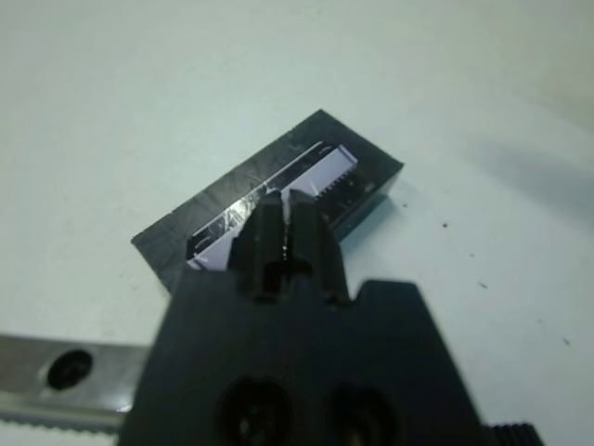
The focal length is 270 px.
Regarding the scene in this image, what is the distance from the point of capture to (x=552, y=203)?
128mm

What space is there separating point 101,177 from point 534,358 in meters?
0.224

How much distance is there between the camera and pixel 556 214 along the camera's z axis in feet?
0.412

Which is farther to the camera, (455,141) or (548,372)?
(455,141)

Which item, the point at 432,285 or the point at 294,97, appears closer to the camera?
the point at 432,285

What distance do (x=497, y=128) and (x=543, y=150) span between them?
0.082 ft

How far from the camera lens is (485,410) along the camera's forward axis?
0.093 m

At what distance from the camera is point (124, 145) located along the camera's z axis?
0.173m

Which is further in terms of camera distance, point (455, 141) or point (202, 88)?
point (202, 88)

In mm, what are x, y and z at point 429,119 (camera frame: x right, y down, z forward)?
(89, -62, 163)

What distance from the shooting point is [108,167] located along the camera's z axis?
16.5 cm

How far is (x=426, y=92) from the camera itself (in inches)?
6.90

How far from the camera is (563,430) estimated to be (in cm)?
8.7

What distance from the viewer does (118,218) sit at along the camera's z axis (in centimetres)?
14.5

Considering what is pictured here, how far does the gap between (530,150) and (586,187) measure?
31 mm

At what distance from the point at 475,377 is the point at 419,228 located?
6.2 cm

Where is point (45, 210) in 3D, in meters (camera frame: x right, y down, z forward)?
(-0.132, -0.008, 0.152)
